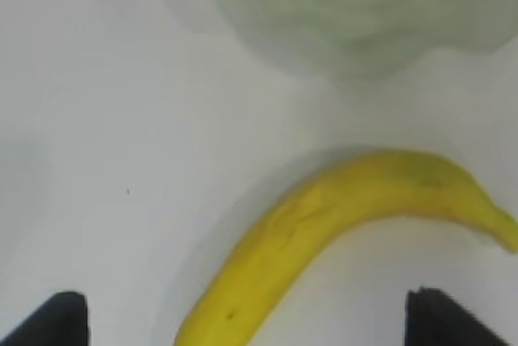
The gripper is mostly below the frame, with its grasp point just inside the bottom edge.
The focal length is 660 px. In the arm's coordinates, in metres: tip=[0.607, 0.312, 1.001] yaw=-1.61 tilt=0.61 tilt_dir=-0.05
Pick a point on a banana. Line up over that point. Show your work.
Banana: pixel (388, 183)
Going straight down, the gripper lands at: (235, 328)
Offset right in the picture ≈ 0.077 m
Offset up in the picture ≈ 0.072 m
Picture right, in the arm's axes = (cos(yaw), sin(yaw)) = (cos(-1.61), sin(-1.61)) = (-0.039, -0.999)
Picture up, in the arm's axes = (-sin(yaw), cos(yaw)) = (0.999, -0.039)
Move = offset right × picture right + offset up × picture up = 0.077 × (-0.039, -0.999) + 0.072 × (0.999, -0.039) = (0.069, -0.080) m
New position = tip + move = (0.607, 0.312) + (0.069, -0.080) = (0.676, 0.232) m
Length of the move = √(0.069² + (-0.080)²) = 0.106 m
Lined up before moving (within 0.02 m)? 0.106 ≥ 0.02, so no
